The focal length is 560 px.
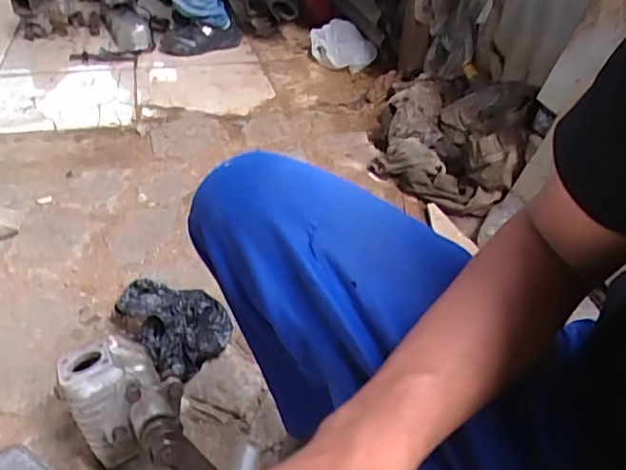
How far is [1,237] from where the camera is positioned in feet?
3.387

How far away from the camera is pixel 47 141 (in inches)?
53.60

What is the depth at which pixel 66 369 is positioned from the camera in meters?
0.661

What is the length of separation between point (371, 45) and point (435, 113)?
584 millimetres

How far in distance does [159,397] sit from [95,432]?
8.7cm

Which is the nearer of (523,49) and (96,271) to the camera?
(96,271)

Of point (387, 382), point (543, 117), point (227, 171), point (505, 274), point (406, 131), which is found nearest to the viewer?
point (387, 382)

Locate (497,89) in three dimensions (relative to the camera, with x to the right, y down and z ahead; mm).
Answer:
(401, -316, 1220)

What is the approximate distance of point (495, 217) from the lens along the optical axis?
106.1 centimetres

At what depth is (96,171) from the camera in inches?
50.21

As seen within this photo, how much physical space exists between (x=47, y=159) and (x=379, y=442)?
1.225 meters

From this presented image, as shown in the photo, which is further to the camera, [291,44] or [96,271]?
[291,44]

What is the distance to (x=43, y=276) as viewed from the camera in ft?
3.235

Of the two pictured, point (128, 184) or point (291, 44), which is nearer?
point (128, 184)

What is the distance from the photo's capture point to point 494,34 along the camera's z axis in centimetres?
131.7

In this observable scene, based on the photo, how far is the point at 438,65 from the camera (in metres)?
1.536

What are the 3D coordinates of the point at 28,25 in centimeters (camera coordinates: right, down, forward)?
(-94.9, -69.9, 186.8)

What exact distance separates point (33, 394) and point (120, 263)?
0.969 feet

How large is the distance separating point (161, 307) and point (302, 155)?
0.598m

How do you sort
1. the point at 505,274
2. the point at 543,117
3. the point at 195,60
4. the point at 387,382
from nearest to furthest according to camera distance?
the point at 387,382 → the point at 505,274 → the point at 543,117 → the point at 195,60

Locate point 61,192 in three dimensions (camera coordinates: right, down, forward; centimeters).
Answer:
(-53.4, -9.0, 119.1)

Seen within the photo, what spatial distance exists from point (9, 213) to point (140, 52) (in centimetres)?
91.1

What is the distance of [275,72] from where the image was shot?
1.772 meters
